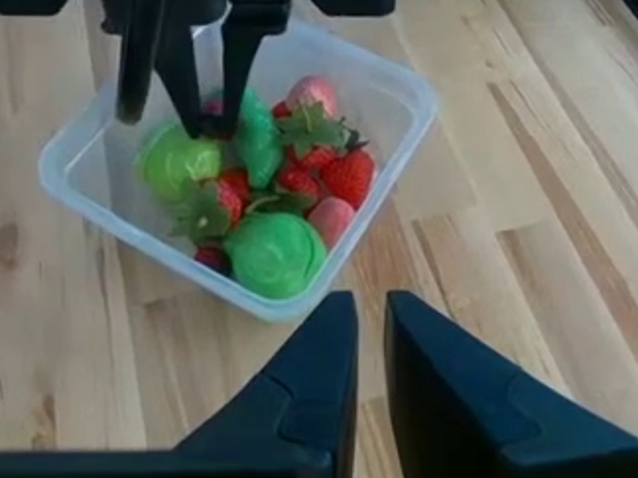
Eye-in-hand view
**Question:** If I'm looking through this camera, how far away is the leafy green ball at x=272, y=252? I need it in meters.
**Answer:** 0.338 meters

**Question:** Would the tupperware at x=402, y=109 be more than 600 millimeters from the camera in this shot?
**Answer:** no

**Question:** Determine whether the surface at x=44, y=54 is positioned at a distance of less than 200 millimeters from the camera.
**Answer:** no

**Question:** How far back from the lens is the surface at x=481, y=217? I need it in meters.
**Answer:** 0.410 meters

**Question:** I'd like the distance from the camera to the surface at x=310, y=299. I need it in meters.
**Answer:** 0.339 meters

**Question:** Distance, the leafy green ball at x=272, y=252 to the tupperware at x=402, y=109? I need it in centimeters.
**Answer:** 12.4 centimeters

